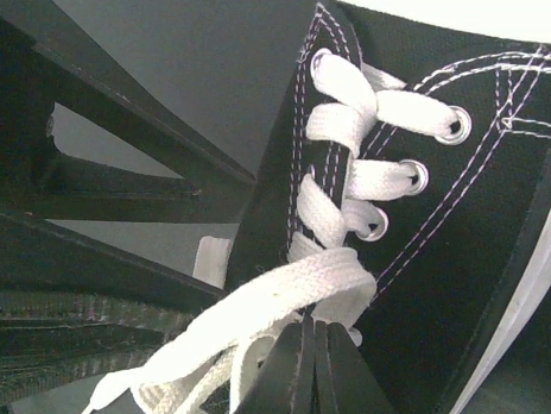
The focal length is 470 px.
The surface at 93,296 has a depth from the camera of 8 cm.
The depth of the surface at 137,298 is 9 cm.
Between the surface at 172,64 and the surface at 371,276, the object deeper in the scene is the surface at 172,64.
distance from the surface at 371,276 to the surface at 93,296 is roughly 5 cm
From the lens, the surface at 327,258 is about 9 cm away.
